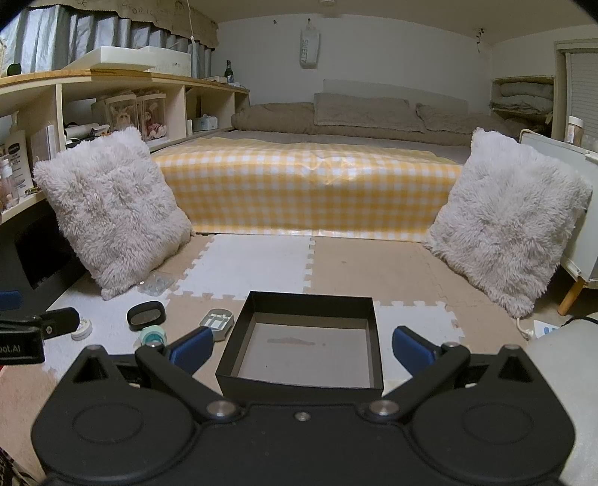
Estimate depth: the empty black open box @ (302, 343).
16.8 in.
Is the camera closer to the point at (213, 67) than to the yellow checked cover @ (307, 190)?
No.
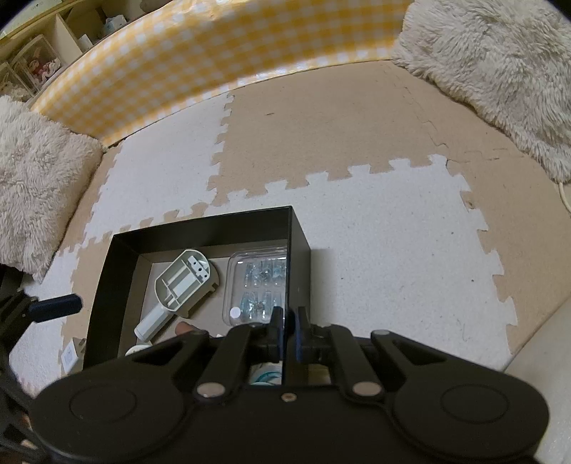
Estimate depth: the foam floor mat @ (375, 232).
9.2 in.
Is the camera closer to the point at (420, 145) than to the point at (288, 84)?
Yes.
